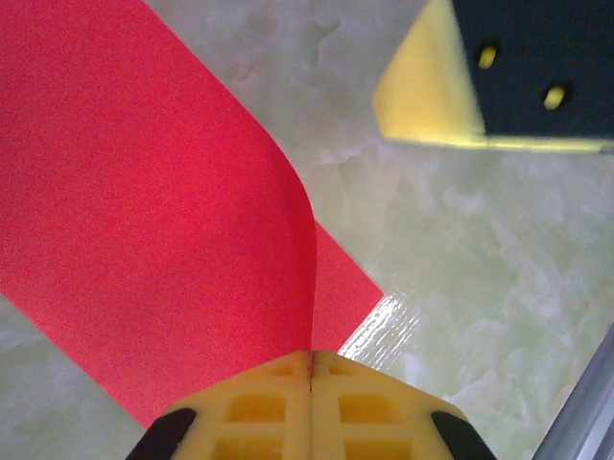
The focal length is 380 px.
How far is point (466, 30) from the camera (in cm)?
8.7
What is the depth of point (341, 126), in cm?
17.4
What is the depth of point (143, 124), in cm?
14.6
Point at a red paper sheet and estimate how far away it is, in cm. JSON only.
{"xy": [160, 232], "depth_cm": 14.1}
